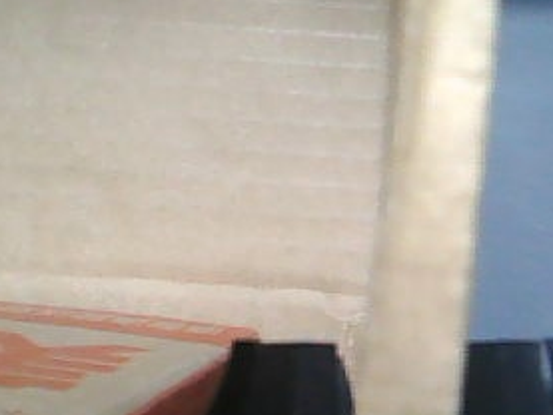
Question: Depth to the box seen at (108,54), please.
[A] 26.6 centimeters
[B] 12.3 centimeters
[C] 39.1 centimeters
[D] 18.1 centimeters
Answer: A

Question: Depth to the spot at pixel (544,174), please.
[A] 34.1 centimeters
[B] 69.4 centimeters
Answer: B

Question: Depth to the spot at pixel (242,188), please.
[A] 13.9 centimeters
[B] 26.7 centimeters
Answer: B

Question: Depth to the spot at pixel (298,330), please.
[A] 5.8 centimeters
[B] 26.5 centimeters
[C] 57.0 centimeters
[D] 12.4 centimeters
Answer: B

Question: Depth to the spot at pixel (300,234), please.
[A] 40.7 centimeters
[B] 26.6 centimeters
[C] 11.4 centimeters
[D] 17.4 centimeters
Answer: B

